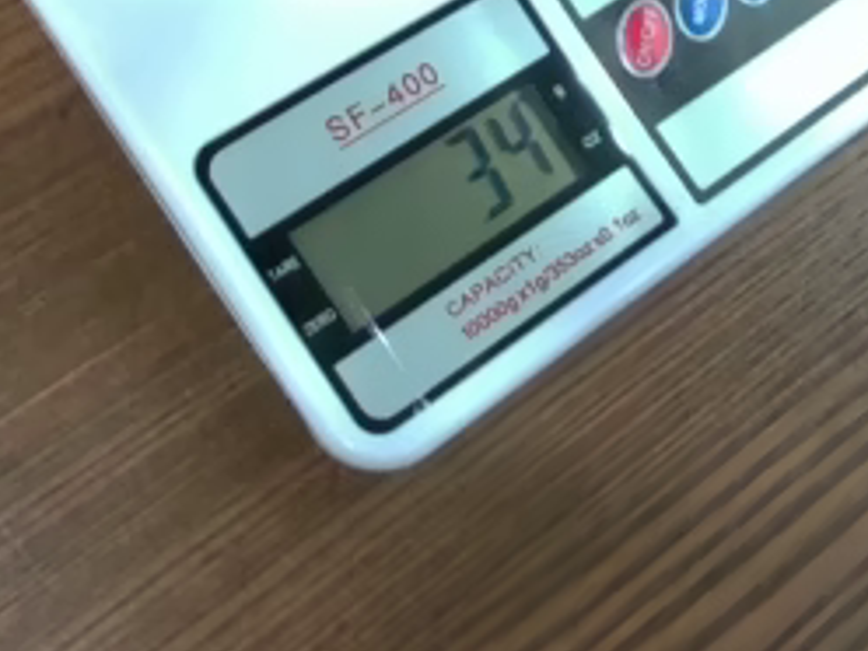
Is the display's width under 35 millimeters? Yes
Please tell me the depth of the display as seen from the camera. 199 millimeters
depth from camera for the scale 205 millimeters
